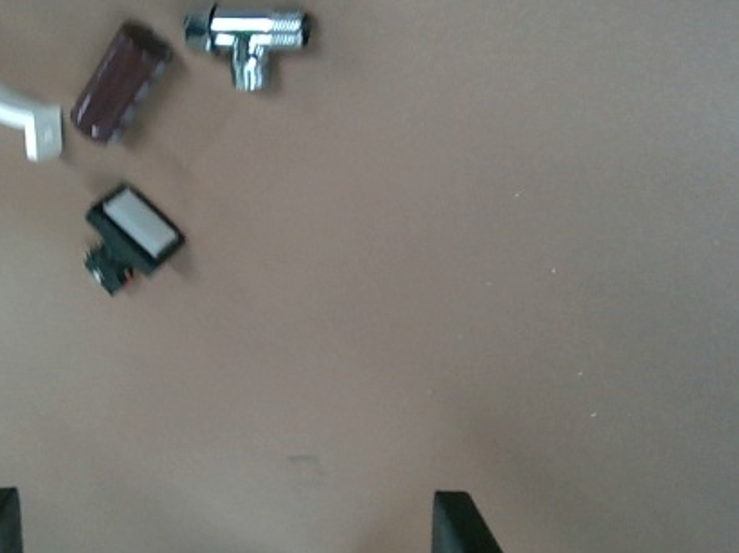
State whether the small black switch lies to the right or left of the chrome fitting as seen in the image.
Left
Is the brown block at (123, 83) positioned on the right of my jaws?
No
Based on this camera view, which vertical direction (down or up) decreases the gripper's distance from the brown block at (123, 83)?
Up
